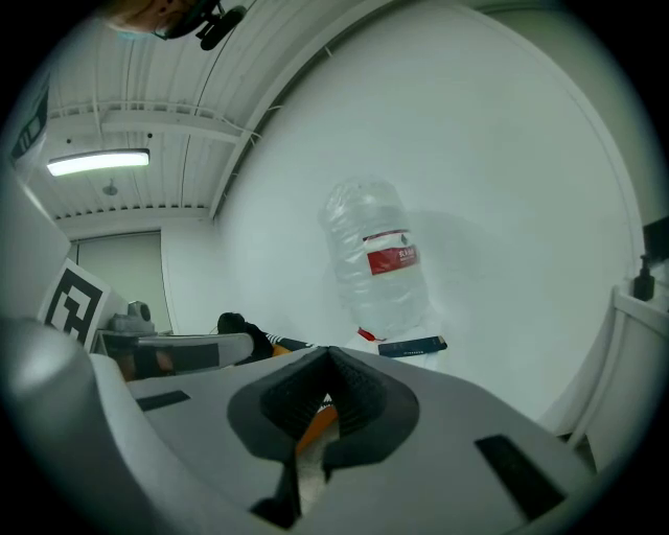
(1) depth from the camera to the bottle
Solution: about 37.9 centimetres
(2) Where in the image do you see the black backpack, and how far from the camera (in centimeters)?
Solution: The camera can't see the black backpack from here.
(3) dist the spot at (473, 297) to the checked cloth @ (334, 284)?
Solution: I can't find the checked cloth in this picture.
